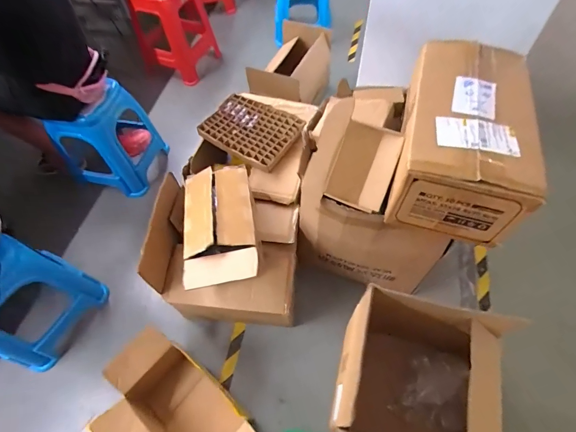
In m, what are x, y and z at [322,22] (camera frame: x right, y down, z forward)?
(0.213, -1.213, 2.124)

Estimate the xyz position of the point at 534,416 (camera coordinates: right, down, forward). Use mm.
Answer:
(1272, 1034, 1750)

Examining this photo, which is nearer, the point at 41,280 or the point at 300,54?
the point at 41,280

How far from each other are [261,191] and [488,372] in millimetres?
923

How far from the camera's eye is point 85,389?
132.5cm

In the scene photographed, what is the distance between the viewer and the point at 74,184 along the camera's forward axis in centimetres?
174.7

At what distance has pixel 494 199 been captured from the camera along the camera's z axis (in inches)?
28.23

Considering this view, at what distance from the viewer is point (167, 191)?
1202 mm

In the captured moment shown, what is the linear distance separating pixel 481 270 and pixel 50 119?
186.7 cm

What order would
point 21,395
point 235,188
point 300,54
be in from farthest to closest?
point 300,54
point 21,395
point 235,188

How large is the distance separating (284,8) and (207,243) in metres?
1.701

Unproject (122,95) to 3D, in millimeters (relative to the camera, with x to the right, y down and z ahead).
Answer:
(-730, -530, 1493)

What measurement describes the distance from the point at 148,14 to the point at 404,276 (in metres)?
1.780

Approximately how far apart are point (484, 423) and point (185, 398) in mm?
893

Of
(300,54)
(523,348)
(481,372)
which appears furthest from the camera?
(523,348)

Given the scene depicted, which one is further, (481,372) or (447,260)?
(447,260)

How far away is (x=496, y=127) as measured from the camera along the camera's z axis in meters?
0.774

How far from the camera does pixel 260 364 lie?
4.148 ft

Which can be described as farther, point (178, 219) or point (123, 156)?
point (123, 156)

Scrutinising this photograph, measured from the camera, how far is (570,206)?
1.730 metres

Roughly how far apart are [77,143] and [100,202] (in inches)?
12.94

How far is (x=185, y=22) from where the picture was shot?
1990mm

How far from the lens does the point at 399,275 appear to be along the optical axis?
1218 millimetres
